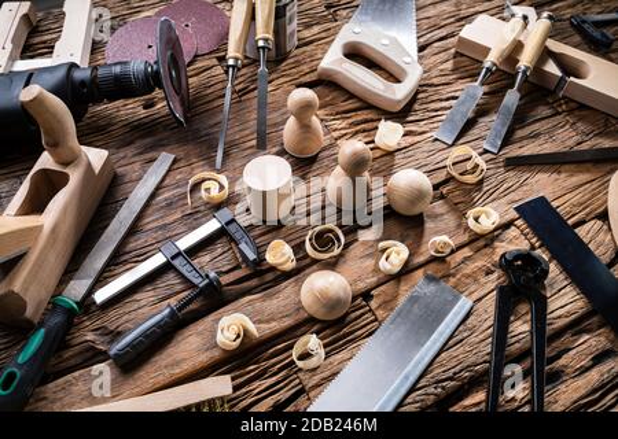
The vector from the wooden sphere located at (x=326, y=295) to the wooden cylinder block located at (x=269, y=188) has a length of 12 cm.
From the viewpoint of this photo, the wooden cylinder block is 81 cm away.
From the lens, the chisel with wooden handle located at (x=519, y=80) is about 94 cm away.
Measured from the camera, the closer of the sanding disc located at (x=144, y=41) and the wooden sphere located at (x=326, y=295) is the wooden sphere.
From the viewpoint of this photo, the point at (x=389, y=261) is 83 cm away.
